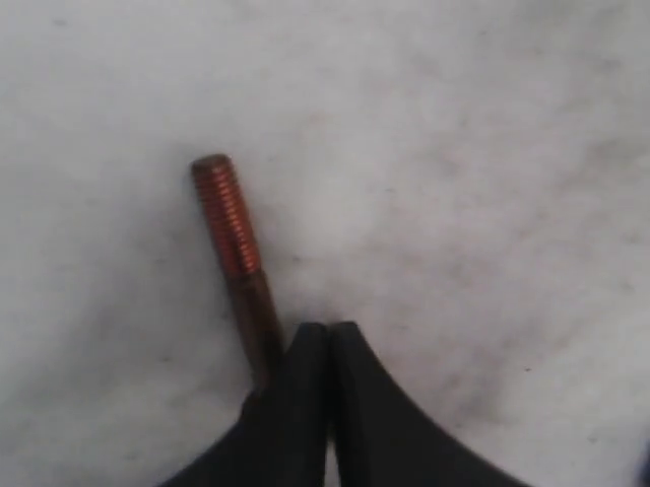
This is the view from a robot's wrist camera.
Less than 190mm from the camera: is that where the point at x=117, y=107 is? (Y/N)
Y
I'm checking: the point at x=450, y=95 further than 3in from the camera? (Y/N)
Y
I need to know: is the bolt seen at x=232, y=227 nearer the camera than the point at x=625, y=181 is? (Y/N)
Y
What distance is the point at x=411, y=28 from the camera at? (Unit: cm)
Close to 10.9cm.
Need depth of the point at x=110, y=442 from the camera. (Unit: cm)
12.9cm or so.
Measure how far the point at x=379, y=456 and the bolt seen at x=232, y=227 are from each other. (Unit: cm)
I'd say 5.7cm.
